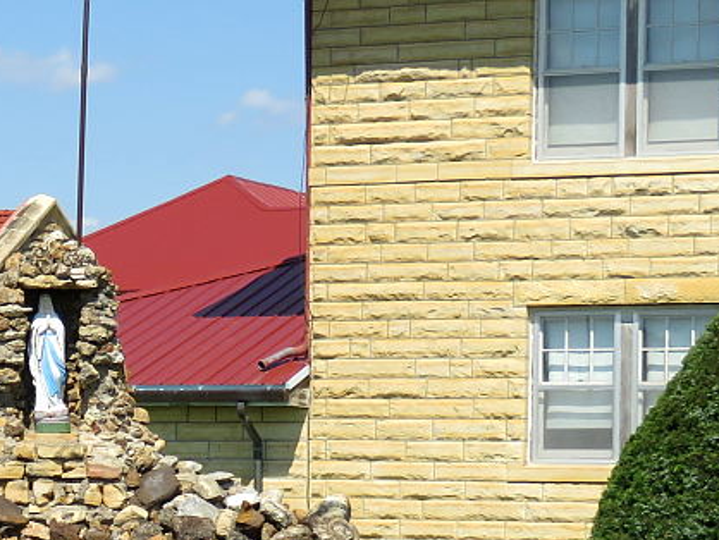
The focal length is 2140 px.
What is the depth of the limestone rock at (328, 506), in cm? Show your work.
Edges: (312, 508), (351, 510)
Physical span ≈ 33.9 cm
Span in the image = √((351 − 312)² + (510 − 508)²) = 39 px
Distance from the camera = focal length × physical span ÷ span in the image = 2140 × 33.9 ÷ 39 = 1860.2 cm
